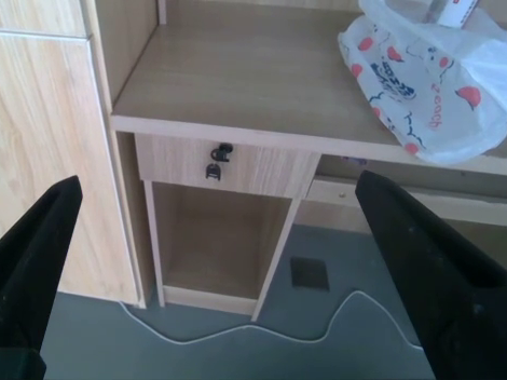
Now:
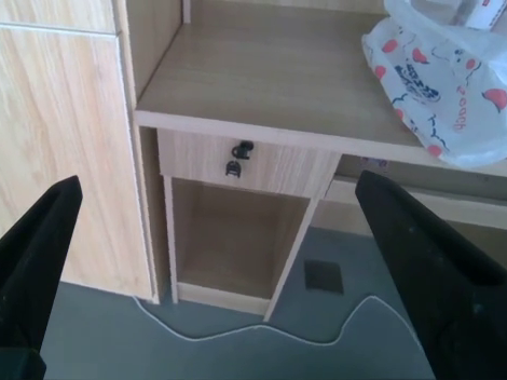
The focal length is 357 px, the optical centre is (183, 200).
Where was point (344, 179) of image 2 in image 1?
[325, 179]
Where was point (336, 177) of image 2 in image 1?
[316, 177]
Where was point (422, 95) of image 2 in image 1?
[398, 93]
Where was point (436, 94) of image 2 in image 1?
[411, 92]
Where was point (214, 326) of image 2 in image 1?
[201, 328]
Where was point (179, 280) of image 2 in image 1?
[165, 283]
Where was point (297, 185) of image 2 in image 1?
[278, 185]
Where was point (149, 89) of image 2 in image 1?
[125, 92]
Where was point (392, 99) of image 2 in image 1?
[369, 98]
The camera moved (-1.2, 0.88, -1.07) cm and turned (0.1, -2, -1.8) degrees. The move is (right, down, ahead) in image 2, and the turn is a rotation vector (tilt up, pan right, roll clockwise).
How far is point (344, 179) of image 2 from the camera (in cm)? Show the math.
In image 1: (325, 179)
Lens distortion: small
Corrected for the turn = (325, 179) rotated by (-0.1, 2, 1.8) degrees = (340, 184)
Shift in y = 184 - 179 = 5 px, too small to triangulate
Depth by eye ~ 60.3 cm
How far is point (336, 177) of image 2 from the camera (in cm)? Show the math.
In image 1: (316, 177)
Lens distortion: small
Corrected for the turn = (316, 177) rotated by (-0.1, 2, 1.8) degrees = (331, 182)
Shift in x = 331 - 336 = -5 px, too small to triangulate
Depth by eye ~ 60.4 cm
